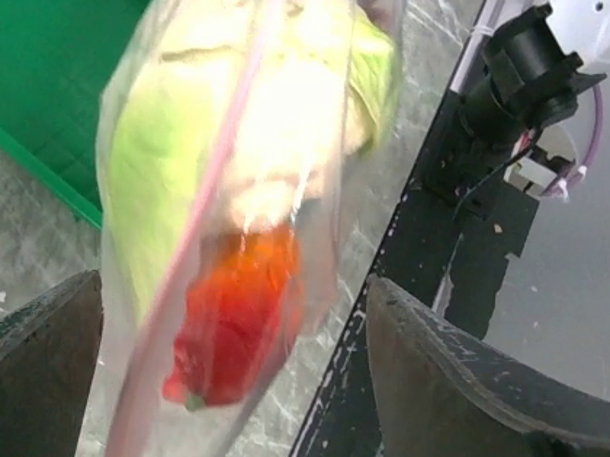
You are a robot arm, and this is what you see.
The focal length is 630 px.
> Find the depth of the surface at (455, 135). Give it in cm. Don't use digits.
Sixty-two centimetres
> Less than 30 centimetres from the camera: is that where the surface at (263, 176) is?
Yes
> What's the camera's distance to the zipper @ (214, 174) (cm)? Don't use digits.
Nineteen centimetres
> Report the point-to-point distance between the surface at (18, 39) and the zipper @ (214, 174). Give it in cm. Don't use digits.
Forty-four centimetres
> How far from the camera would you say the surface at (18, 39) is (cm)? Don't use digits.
Fifty-four centimetres
